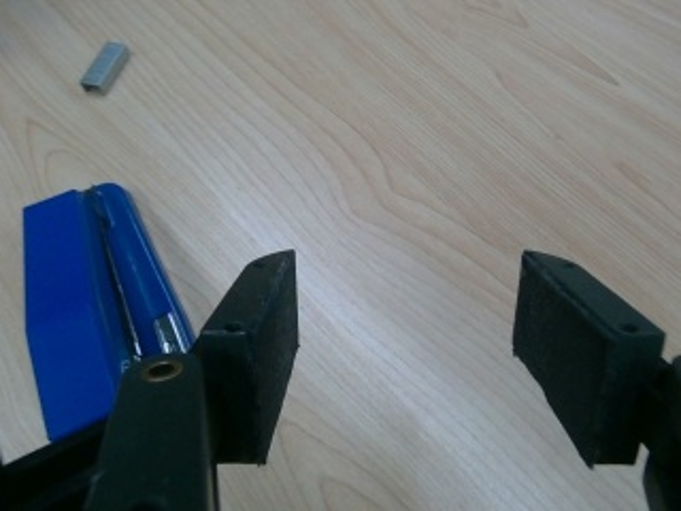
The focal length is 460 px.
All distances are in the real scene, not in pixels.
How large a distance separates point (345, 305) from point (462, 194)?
0.286 feet

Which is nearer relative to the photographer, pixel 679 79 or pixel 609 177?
pixel 609 177

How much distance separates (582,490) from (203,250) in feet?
0.65

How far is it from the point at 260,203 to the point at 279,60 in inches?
4.19

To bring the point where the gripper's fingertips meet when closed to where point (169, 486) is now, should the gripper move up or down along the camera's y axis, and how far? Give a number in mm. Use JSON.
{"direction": "down", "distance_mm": 18}

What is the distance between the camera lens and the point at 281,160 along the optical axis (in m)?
0.26

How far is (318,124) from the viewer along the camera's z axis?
26.7 cm

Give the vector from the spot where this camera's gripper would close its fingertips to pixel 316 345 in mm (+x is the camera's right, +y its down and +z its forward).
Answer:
(-26, 34, 96)

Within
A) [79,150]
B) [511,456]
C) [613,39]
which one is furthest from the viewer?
[613,39]

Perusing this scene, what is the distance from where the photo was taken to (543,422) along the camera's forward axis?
189mm

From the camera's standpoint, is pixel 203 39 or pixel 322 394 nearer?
pixel 322 394

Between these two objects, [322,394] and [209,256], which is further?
[209,256]

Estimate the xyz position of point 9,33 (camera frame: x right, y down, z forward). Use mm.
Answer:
(-213, -144, 310)

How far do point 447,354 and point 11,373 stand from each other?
19.1 centimetres

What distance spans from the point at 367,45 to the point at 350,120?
0.210ft

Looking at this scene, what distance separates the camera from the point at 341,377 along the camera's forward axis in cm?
20.1

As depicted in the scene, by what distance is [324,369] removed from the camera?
20.3 cm

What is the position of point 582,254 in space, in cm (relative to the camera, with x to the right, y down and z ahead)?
(12.1, -0.1, 22.4)

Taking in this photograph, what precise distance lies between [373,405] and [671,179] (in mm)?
203

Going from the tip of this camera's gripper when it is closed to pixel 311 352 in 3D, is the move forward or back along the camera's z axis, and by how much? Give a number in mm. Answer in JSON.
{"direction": "forward", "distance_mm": 95}

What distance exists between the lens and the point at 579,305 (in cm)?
7.5

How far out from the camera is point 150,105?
0.910 ft

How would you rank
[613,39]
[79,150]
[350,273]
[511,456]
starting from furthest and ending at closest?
[613,39] > [79,150] > [350,273] > [511,456]

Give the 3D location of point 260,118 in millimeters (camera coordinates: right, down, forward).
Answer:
(-46, -79, 270)

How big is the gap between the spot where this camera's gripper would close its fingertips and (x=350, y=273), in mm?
112

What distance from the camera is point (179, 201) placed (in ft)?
0.81

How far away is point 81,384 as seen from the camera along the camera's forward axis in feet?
0.49
